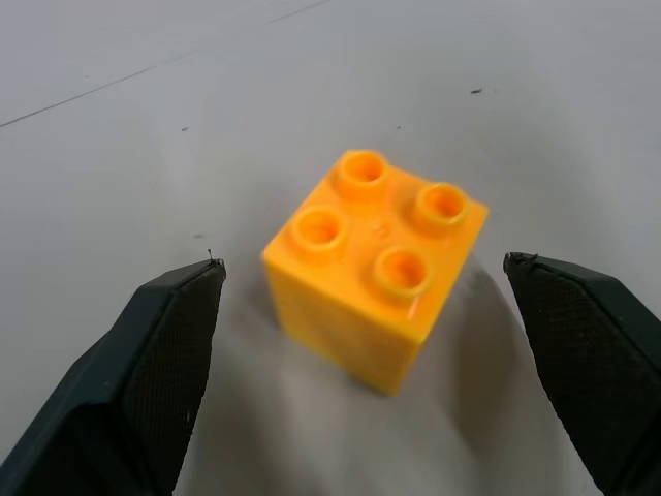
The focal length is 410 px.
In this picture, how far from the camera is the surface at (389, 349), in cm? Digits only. 8.1
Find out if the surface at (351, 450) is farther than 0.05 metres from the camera Yes
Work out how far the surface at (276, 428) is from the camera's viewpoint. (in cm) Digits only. 8.9
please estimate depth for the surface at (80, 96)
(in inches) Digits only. 6.1
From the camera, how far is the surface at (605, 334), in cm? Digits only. 6.5
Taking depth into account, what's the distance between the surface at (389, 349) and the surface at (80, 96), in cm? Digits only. 15.2
